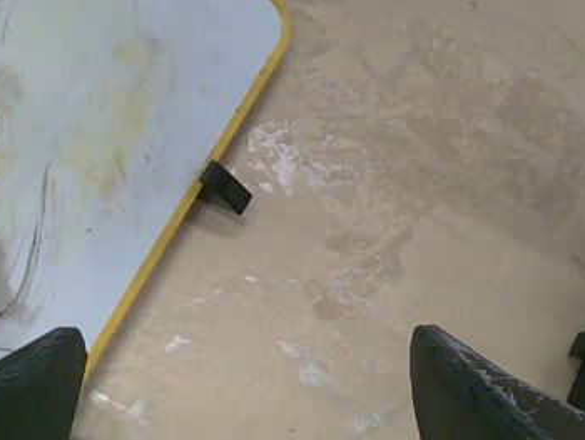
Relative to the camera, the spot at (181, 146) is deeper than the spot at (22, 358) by 21.1 centimeters.
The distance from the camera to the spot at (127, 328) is 33.3 centimeters.
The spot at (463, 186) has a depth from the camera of 38.9 centimeters.
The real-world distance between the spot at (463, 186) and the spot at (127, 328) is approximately 20.9 centimeters.
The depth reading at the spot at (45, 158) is 28.2 centimeters.
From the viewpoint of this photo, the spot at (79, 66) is 28.9 centimeters away.
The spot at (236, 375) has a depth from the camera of 33.7 centimeters.
